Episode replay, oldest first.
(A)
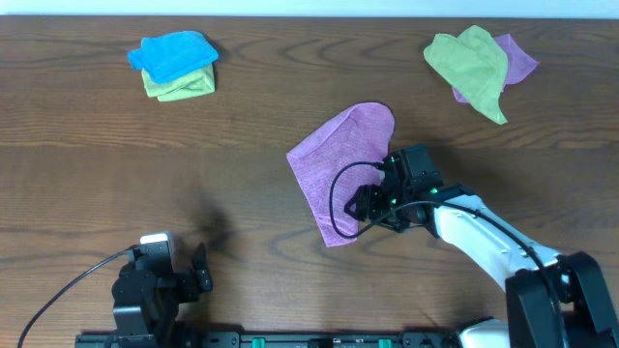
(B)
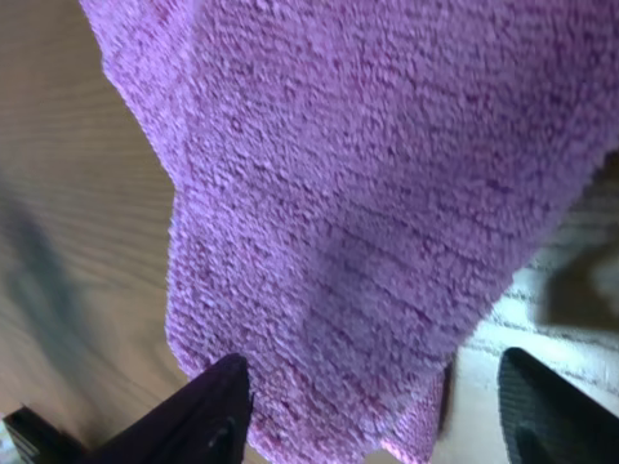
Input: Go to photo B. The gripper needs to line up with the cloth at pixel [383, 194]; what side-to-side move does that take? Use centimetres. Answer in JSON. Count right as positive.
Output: {"right_cm": 0.4}
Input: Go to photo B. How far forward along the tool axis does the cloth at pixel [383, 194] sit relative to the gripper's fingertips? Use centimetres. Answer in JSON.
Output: {"estimate_cm": 2.2}
